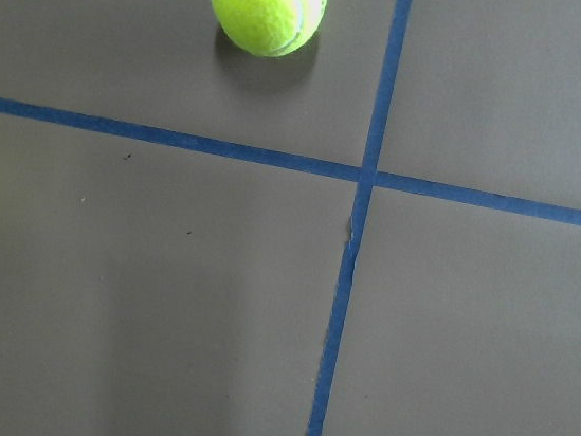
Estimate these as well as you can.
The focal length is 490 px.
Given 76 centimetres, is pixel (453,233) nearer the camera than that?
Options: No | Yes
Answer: Yes
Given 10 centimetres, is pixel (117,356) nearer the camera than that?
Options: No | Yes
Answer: No
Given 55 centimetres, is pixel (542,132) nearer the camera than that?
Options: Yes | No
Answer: Yes
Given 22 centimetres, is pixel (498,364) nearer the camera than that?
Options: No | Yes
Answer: No
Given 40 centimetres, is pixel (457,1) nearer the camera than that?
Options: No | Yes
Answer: Yes
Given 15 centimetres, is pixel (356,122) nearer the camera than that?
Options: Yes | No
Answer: No
